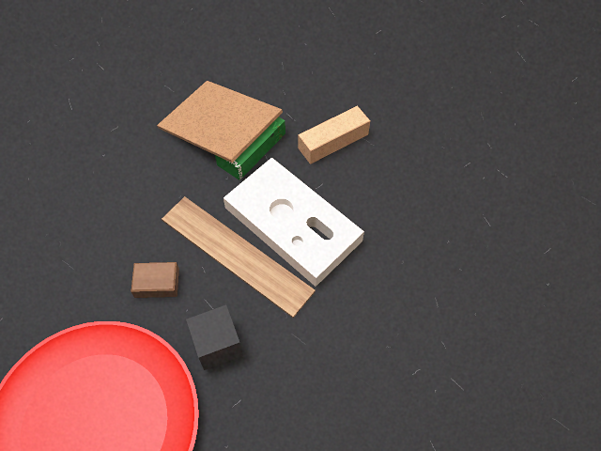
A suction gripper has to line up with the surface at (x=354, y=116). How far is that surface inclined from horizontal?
0°.
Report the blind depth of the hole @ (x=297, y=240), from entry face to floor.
8 mm.
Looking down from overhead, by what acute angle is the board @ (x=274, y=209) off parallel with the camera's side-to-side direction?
44°.
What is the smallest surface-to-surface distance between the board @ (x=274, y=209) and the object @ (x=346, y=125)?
30 mm.
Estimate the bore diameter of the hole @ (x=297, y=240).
11 mm.
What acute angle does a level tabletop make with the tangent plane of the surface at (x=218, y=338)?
0°.
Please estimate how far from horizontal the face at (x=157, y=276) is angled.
0°.
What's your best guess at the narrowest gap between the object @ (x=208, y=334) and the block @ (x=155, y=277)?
38 mm.
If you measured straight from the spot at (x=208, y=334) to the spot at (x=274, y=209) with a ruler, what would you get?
149 mm.
